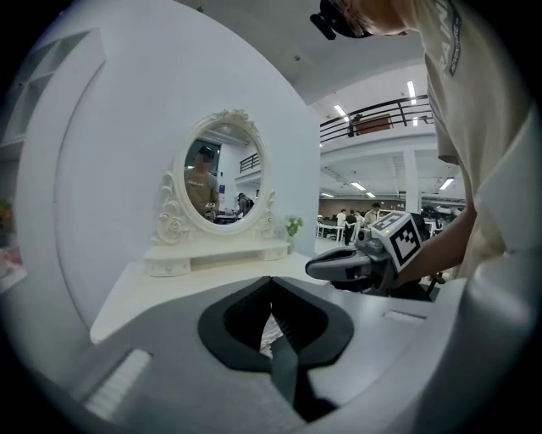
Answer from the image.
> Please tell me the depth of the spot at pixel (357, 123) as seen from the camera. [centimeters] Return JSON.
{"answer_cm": 263.4}
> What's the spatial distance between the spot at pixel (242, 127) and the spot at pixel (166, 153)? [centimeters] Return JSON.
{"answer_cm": 45.6}
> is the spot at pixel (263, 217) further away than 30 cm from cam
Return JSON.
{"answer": true}
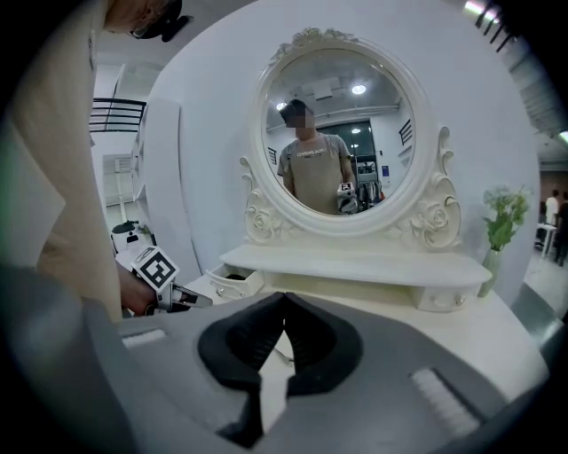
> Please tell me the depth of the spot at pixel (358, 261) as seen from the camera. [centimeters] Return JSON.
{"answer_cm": 30.2}
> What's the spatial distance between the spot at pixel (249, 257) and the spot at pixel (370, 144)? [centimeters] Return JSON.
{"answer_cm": 49.7}
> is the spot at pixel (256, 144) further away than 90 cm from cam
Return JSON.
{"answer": false}
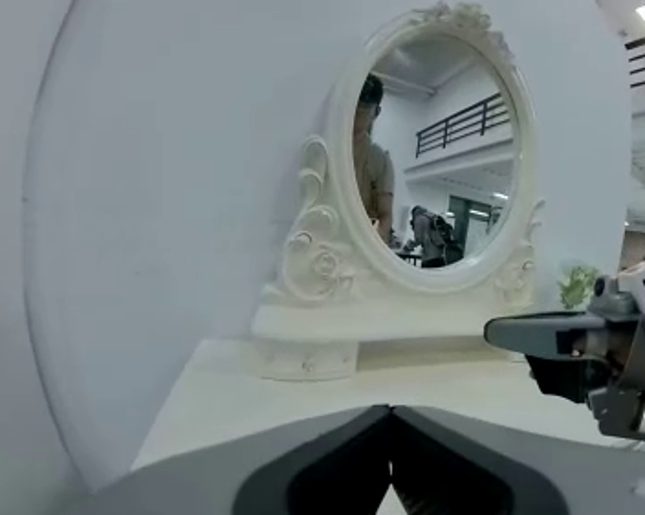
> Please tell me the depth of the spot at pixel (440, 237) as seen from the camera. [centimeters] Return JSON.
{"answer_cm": 64.2}
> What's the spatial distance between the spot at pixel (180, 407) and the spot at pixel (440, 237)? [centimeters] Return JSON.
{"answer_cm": 63.5}
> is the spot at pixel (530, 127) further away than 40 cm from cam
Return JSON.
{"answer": true}
